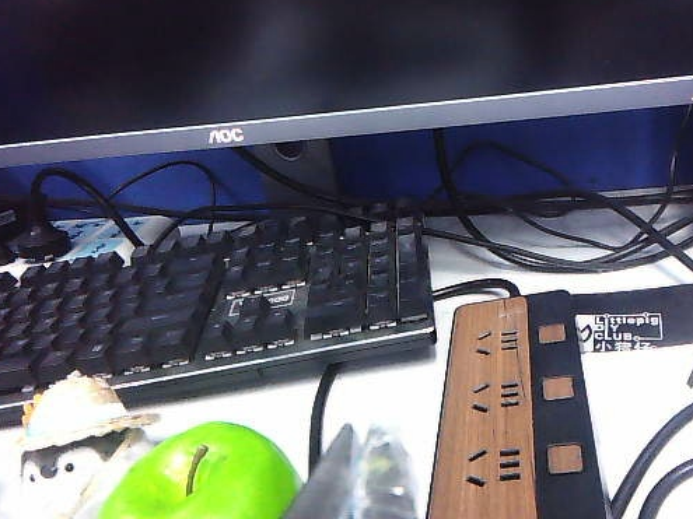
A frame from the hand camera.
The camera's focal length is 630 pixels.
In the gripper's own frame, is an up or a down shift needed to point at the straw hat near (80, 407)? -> down
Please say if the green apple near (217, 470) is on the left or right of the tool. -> left
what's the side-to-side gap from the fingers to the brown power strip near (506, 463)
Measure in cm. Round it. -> 4 cm right
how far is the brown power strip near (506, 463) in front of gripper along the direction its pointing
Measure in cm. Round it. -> 10 cm
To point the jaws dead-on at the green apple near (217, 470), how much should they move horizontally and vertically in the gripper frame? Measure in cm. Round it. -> 7 cm left, 14 cm down
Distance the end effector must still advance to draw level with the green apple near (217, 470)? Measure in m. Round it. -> 0.09 m
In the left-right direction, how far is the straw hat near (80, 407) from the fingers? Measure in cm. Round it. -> 15 cm left
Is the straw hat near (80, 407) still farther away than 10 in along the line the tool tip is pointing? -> nope
